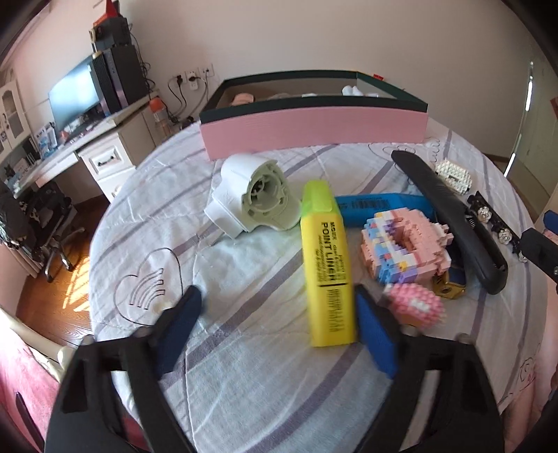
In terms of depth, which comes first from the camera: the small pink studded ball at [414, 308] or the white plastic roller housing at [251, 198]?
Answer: The small pink studded ball
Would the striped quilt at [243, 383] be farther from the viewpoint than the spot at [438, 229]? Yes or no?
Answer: No
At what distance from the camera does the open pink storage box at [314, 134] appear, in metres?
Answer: 0.22 m
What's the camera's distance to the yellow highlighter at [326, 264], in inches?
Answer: 4 in
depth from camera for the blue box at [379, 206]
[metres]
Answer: 0.14 m
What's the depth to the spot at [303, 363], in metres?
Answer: 0.09 m
